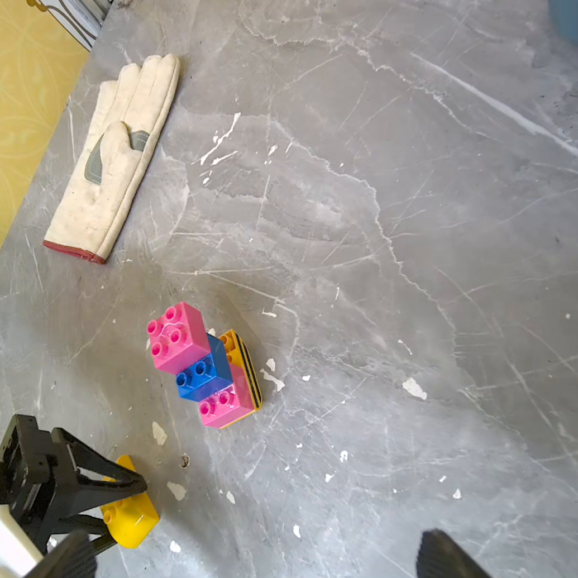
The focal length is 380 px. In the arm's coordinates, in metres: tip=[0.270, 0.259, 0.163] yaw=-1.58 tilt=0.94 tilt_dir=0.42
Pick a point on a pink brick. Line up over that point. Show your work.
Pink brick: at (178, 333)
Spot straight below the gripper: (385, 519)
Offset right in the image ≈ -0.092 m
Offset up in the image ≈ 0.097 m
Image right, in the arm's axes = (cos(yaw), sin(yaw)) = (cos(-1.58), sin(-1.58)) = (-0.009, -1.000)
Image up, in the arm's axes = (-sin(yaw), cos(yaw)) = (1.000, -0.009)
Move = offset right × image right + offset up × image up = -0.092 × (-0.009, -1.000) + 0.097 × (1.000, -0.009) = (0.098, 0.091) m
New position = tip + move = (0.270, 0.259) + (0.098, 0.091) = (0.368, 0.350) m
Length of the move = √(0.098² + 0.091²) = 0.134 m
Already lined up (within 0.02 m)? 0.134 ≥ 0.02, so no
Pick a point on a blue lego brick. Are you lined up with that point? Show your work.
Blue lego brick: at (205, 378)
Spot straight below the gripper: (385, 519)
Offset right in the image ≈ -0.090 m
Offset up in the image ≈ 0.076 m
Image right, in the arm's axes = (cos(yaw), sin(yaw)) = (cos(-1.58), sin(-1.58)) = (-0.009, -1.000)
Image up, in the arm's axes = (-sin(yaw), cos(yaw)) = (1.000, -0.009)
Move = offset right × image right + offset up × image up = -0.090 × (-0.009, -1.000) + 0.076 × (1.000, -0.009) = (0.077, 0.089) m
New position = tip + move = (0.270, 0.259) + (0.077, 0.089) = (0.347, 0.348) m
Length of the move = √(0.077² + 0.089²) = 0.118 m
Lined up (within 0.02 m)? 0.118 ≥ 0.02, so no
